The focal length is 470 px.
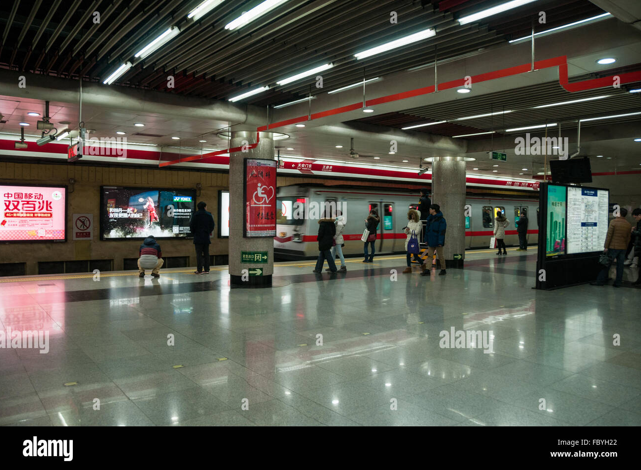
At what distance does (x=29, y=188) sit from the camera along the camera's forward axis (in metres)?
12.9

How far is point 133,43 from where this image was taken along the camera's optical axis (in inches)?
237

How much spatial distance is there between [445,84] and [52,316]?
6259mm

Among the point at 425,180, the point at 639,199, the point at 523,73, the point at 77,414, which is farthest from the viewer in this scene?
the point at 425,180

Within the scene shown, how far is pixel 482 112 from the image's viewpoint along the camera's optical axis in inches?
376

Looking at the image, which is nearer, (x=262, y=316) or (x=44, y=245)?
(x=262, y=316)

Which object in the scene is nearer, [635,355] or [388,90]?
[635,355]

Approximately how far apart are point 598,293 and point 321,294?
17.2 feet

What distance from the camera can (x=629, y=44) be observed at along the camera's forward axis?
530cm

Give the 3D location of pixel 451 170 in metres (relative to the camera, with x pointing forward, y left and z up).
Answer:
(13.67, -3.83, 1.89)

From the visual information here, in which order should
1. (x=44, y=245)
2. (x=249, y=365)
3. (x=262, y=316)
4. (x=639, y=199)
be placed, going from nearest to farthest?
(x=249, y=365) < (x=262, y=316) < (x=44, y=245) < (x=639, y=199)

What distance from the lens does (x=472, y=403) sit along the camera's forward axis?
12.0 ft

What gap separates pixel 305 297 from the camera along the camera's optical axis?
8.30 meters

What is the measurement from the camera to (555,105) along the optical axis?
903cm

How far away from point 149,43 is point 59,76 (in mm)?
2371

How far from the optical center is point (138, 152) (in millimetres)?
14079

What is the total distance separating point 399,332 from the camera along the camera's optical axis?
5885mm

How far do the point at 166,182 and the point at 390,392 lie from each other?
42.6 ft

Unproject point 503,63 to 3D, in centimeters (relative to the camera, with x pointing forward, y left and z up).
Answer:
(635, -249, 233)

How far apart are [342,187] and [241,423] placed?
12.5 metres

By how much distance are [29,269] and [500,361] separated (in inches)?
502

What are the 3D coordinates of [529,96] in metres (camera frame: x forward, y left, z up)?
(8.39, -3.76, 2.49)
